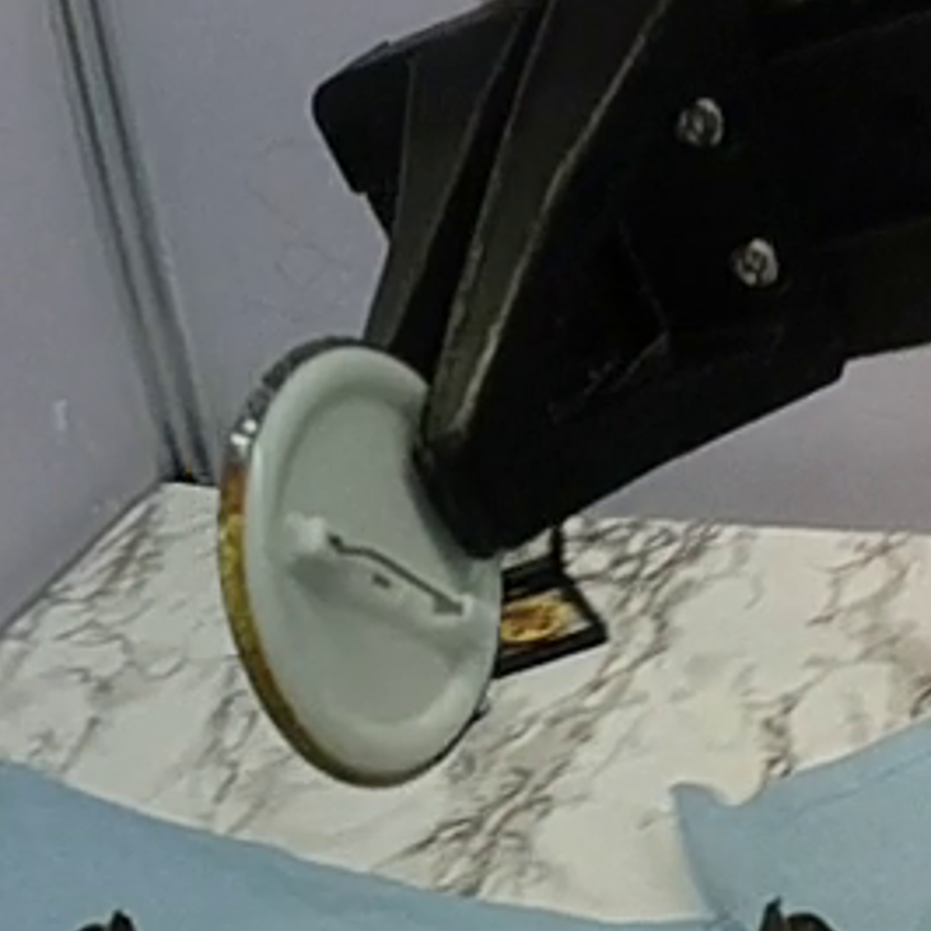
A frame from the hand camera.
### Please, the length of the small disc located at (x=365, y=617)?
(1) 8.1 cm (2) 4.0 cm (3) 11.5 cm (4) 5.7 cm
(2)

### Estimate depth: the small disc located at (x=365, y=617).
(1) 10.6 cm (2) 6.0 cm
(1)

